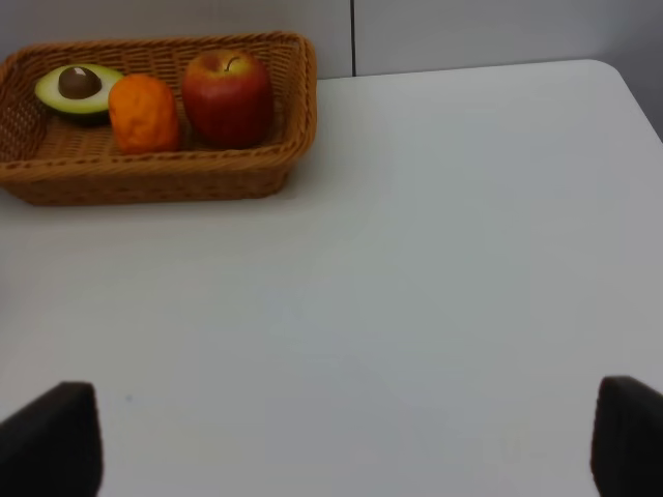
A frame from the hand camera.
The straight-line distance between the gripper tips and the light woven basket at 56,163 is 0.448 metres.
